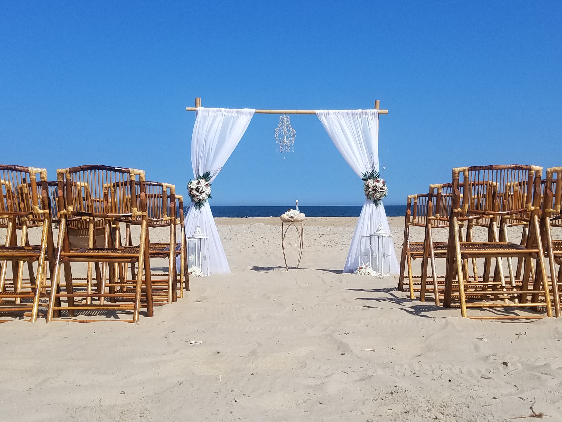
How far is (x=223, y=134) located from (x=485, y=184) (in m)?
5.62

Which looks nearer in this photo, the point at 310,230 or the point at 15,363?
the point at 15,363

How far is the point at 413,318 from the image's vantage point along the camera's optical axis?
4732 mm

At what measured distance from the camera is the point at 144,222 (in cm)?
492

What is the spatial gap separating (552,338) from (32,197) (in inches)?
167

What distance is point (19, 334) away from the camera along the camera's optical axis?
4061mm

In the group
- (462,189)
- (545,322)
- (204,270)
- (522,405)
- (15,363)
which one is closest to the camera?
(522,405)

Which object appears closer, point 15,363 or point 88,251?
point 15,363

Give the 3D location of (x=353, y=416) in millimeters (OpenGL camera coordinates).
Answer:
(320, -914, -2507)

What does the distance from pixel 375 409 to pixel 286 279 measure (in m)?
5.39

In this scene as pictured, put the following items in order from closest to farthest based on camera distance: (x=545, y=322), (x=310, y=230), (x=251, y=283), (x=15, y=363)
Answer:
(x=15, y=363) → (x=545, y=322) → (x=251, y=283) → (x=310, y=230)

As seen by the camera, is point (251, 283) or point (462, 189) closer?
point (462, 189)

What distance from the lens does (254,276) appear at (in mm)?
8451

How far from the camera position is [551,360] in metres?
3.39

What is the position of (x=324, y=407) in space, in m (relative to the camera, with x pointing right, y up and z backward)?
(0.20, -0.92, -2.63)

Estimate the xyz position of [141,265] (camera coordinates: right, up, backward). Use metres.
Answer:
(-1.18, -0.46, -4.75)

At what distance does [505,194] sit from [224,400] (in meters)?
3.52

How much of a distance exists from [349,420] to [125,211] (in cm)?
360

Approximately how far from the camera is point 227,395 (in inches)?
111

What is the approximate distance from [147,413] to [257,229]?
57.1ft

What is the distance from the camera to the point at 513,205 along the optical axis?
17.1 feet

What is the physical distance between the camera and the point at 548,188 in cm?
490

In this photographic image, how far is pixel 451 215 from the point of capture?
5.04 m
